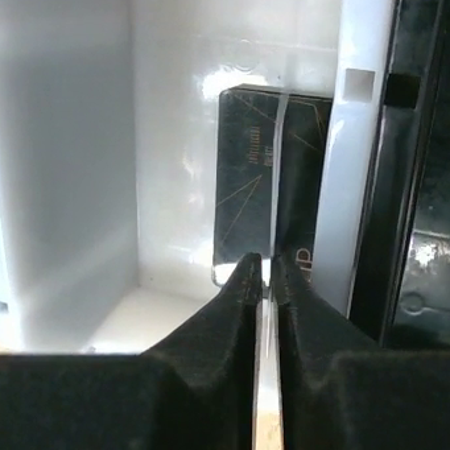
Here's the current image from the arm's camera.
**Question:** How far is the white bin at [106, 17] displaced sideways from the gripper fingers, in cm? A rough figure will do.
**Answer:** Left by 6 centimetres.

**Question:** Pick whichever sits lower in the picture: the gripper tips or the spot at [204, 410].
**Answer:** The spot at [204, 410].

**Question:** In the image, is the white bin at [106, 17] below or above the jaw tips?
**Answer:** Above.

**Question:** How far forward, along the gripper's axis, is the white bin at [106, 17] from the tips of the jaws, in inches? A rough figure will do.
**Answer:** 4 inches.

